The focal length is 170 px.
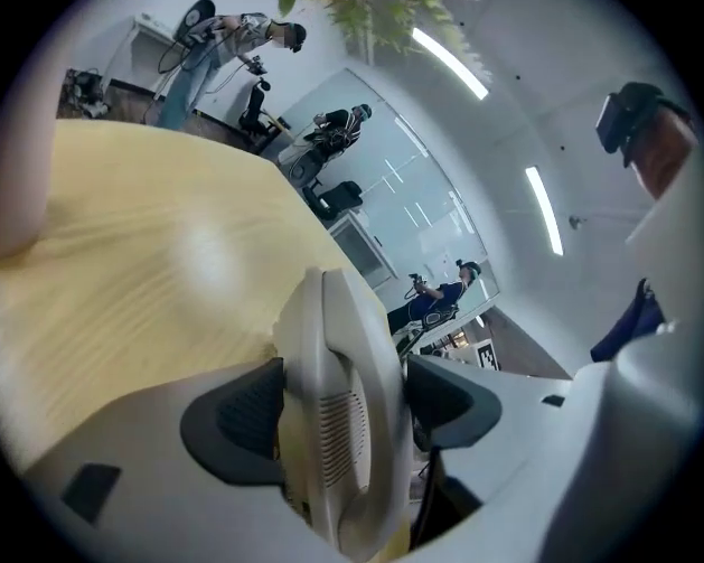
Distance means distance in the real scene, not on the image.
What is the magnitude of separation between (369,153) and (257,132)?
2307 millimetres

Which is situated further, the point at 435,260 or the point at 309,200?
the point at 435,260

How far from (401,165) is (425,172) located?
486mm

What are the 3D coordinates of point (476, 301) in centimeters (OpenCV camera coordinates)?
(294.0, 48.9, 346.9)

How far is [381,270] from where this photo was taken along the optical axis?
2968mm

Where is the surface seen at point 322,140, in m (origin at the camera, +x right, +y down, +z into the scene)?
(-0.339, -1.646, 1.605)

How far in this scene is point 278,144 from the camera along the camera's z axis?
101.01 inches

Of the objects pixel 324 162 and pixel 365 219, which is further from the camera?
pixel 365 219

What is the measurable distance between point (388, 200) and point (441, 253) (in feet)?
4.809

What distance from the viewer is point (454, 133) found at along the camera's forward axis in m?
2.330

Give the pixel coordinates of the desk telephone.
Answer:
(334, 386)

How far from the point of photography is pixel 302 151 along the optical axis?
1.681 m

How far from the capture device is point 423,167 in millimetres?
2647

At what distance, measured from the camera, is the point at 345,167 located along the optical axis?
2811mm

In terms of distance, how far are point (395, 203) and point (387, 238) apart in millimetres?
694

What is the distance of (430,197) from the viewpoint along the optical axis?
2814mm

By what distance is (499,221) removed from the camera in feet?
9.118
